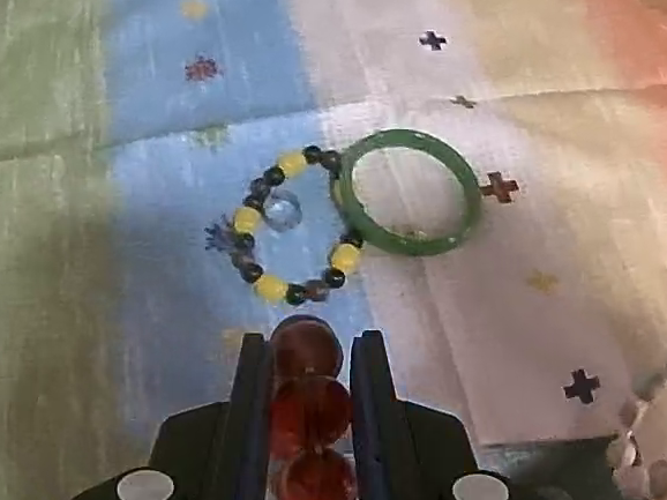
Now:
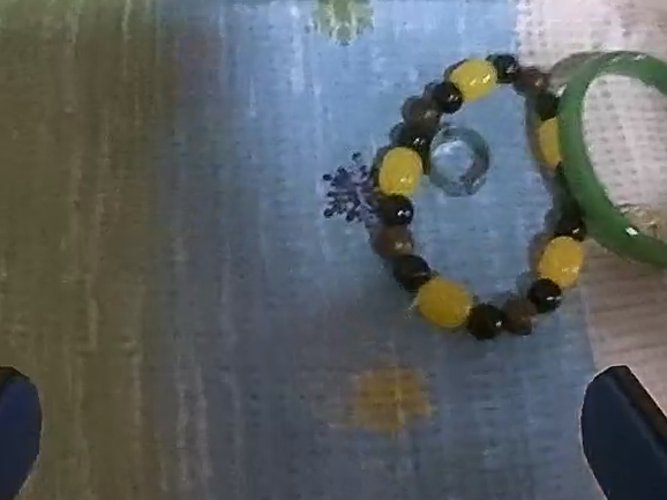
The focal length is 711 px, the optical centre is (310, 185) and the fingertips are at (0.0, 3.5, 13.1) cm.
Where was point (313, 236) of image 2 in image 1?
[199, 261]
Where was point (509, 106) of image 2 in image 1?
[317, 176]
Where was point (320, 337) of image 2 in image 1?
[204, 313]
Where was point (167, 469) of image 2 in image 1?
[119, 386]
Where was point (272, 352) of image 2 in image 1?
[178, 324]
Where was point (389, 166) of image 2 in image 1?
[240, 219]
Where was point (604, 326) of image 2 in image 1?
[378, 294]
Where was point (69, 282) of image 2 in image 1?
[64, 300]
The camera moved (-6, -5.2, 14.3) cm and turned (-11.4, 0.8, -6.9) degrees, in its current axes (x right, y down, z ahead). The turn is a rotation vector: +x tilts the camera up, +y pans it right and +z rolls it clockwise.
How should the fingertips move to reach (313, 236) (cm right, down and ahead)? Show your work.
Match in image 1: (199, 261)
Lens distortion: small
Corrected for the turn = (199, 261) rotated by (11.4, -0.8, 6.9) degrees = (189, 105)
Parallax in y = 105 − 236 = -131 px
Pixels from centre = 105 − 185 = -80 px
Depth = (focal length × move down − pixels from centre × move ahead) ÷ parallax = (711 × (-5.2) − (-80) × 14.3) ÷ (-131) = (-3697.2 − (-1144)) ÷ (-131) = -2553.2 ÷ (-131) = 19.5 cm
Right of the camera = (x − centre x) × depth ÷ focal length = (313 − 310) × 19.5 ÷ 711 = 0.1 cm
Down from the camera = (y − centre y) × depth ÷ focal length = (236 − 185) × 19.5 ÷ 711 = 1.4 cm
Offset = (right, down, depth) − fingertips = (0.1, 1.4, 19.5) − (0.0, 3.5, 13.1) = (0.1, -2.1, 6.4) cm
Between the fingers? no
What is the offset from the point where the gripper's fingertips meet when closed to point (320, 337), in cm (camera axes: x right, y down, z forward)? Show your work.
Match in image 1: (204, 313)
Lens distortion: small
Corrected for the turn = (204, 313) rotated by (11.4, -0.8, 6.9) degrees = (189, 157)
Parallax in y = 157 − 337 = -180 px
Pixels from centre = 157 − 185 = -28 px
Depth = (focal length × move down − pixels from centre × move ahead) ÷ parallax = (711 × (-5.2) − (-28) × 14.3) ÷ (-180) = (-3697.2 − (-400.4)) ÷ (-180) = -3296.8 ÷ (-180) = 18.3 cm
Right of the camera = (x − centre x) × depth ÷ focal length = (320 − 310) × 18.3 ÷ 711 = 0.3 cm
Down from the camera = (y − centre y) × depth ÷ focal length = (337 − 185) × 18.3 ÷ 711 = 3.9 cm
Offset = (right, down, depth) − fingertips = (0.3, 3.9, 18.3) − (0.0, 3.5, 13.1) = (0.3, 0.4, 5.2) cm
Between the fingers? no
